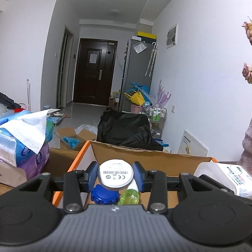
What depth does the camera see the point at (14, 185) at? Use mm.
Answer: 205 millimetres
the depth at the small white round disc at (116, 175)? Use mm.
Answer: 128 millimetres
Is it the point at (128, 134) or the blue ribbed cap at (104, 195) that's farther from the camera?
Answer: The point at (128, 134)
